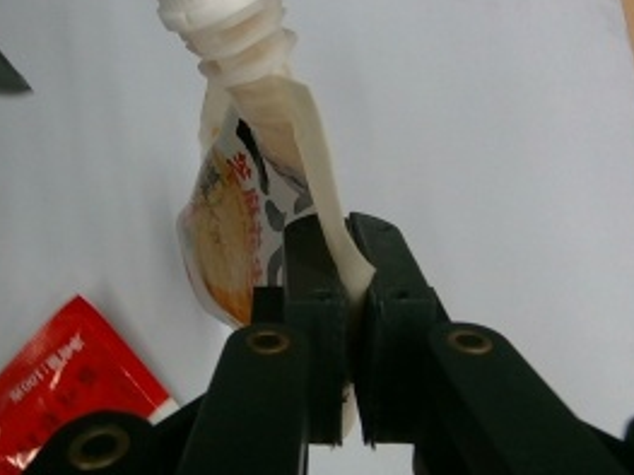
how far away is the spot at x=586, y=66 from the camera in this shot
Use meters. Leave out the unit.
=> 0.378
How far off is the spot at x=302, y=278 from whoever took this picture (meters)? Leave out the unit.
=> 0.085
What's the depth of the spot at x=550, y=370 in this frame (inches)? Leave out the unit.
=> 13.1
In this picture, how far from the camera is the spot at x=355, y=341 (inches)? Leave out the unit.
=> 3.5
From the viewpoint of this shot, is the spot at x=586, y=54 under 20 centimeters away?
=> no
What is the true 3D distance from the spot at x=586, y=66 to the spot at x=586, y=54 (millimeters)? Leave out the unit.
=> 9
